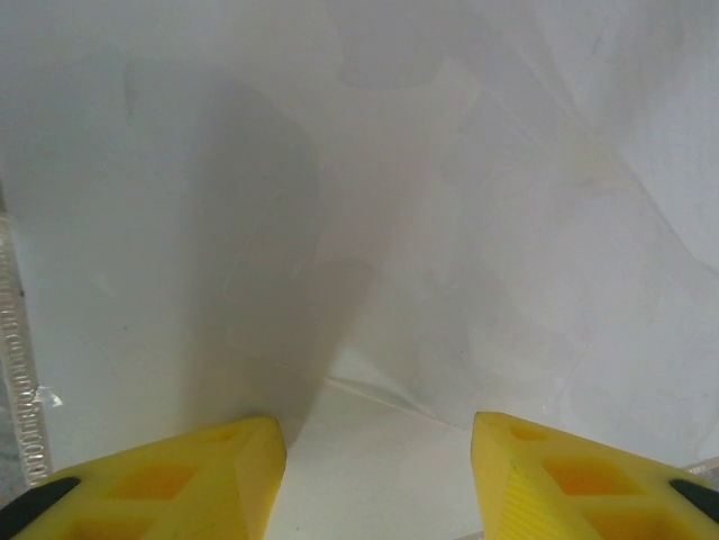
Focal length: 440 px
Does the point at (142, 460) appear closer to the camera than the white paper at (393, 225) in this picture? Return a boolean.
True
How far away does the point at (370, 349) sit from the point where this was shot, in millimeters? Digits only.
94
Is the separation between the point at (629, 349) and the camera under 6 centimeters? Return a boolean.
False
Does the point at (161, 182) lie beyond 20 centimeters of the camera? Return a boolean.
False
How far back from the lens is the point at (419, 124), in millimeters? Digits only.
87
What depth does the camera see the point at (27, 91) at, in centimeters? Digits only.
6.4
